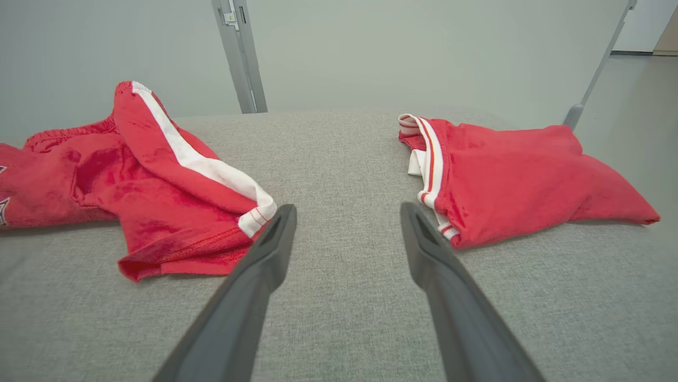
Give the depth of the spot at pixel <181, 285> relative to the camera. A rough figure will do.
about 186 millimetres
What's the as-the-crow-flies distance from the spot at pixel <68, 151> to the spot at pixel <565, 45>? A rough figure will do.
about 993 millimetres
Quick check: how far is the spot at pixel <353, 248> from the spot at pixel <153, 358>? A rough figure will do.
about 144 millimetres
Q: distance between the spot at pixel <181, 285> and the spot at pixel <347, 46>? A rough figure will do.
about 619 millimetres
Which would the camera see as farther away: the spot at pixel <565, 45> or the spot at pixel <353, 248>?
the spot at pixel <565, 45>
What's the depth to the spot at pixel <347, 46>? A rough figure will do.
about 623 millimetres
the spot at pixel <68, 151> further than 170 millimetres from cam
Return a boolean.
true
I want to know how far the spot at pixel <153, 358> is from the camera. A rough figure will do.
about 149 millimetres
